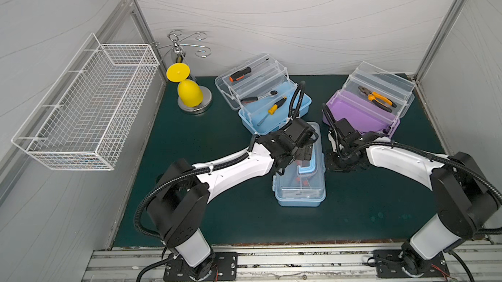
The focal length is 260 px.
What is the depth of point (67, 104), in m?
0.650
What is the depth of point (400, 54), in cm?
118.3
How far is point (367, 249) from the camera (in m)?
0.790
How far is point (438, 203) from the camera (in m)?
0.490
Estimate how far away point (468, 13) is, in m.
0.961
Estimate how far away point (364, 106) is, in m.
1.017
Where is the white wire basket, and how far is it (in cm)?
(92, 116), 70.0 cm
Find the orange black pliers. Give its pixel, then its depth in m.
(380, 101), 1.066 m
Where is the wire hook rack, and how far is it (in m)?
(176, 46), 0.917 m
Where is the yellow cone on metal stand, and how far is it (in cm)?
(193, 98), 97.1 cm
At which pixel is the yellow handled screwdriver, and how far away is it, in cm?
(272, 110), 109.1 cm
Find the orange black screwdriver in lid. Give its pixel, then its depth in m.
(239, 75), 1.030 m
